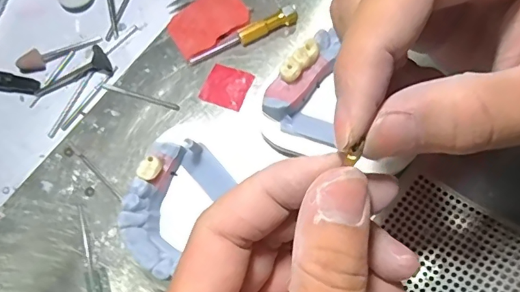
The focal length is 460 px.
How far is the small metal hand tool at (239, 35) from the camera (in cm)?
24.5
